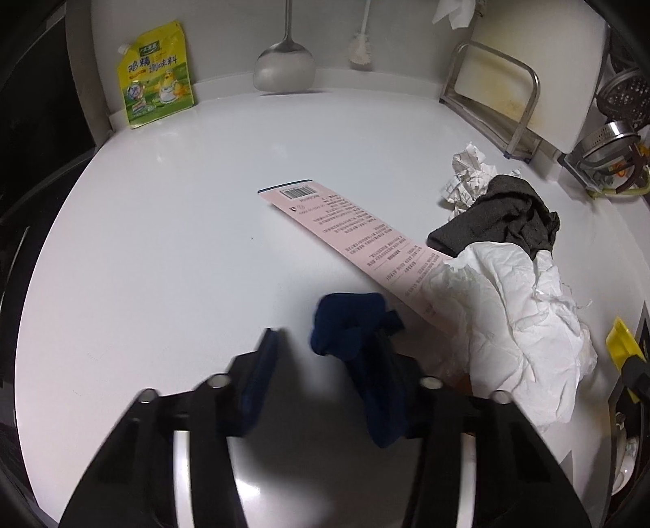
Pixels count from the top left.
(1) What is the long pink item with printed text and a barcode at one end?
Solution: A printed card or label
(2) Estimate, in the real 3D scene, the distance from the hanging ladle at (x=284, y=65) to the crumpled white bag at (x=516, y=309). (Unit: meters) A rough figure will do. Leave out the unit.
Solution: 0.39
(3) How far away from the viewer does the crumpled white bag at (x=516, y=309) sit? (Unit: meters) A rough figure will do. Leave out the unit.
Solution: 0.09
(4) Between the hanging ladle at (x=284, y=65) and the white counter at (x=163, y=264), what's closest to the camera?
Solution: white counter
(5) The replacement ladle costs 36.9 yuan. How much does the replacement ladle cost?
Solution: The replacement ladle costs 36.9 yuan.
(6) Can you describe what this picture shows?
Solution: A black gripper holds a dark blue cloth over a white counter with a pink printed card, crumpled white and dark grey items, a yellow-green pouch and some kitchen utensils.
